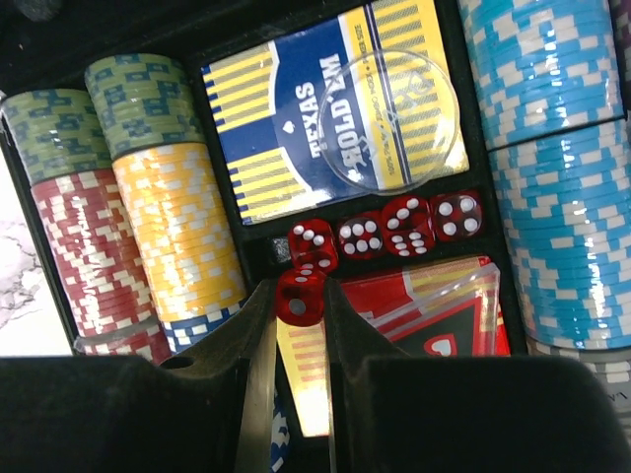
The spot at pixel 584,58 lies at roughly 108 millimeters from the camera.
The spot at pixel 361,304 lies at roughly 154 millimeters from the camera.
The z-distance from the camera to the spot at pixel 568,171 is 113 millimeters.
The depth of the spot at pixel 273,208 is 157 millimeters.
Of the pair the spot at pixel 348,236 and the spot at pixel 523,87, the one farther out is the spot at pixel 348,236.
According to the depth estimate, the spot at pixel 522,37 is 111 millimeters from the camera.
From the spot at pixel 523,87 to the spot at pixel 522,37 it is 14 millimeters.
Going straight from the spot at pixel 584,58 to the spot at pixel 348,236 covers 92 millimeters.
